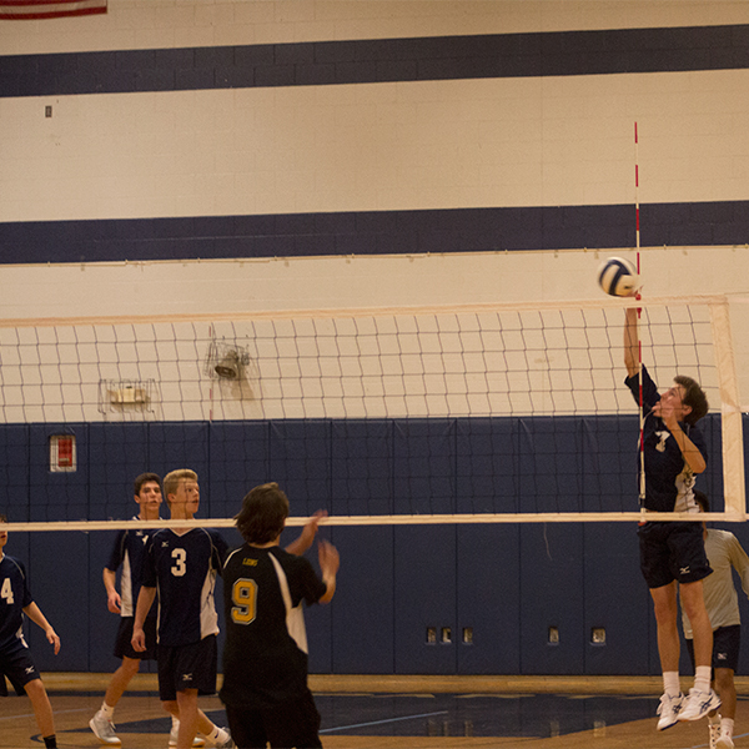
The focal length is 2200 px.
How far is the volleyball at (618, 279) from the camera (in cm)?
1222.7
